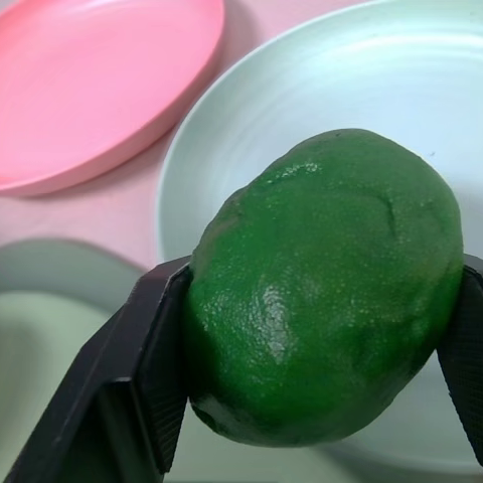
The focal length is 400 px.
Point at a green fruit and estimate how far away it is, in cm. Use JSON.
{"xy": [327, 266], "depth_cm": 6.7}
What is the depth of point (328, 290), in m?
0.066
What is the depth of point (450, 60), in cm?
18.1
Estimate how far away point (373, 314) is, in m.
0.066
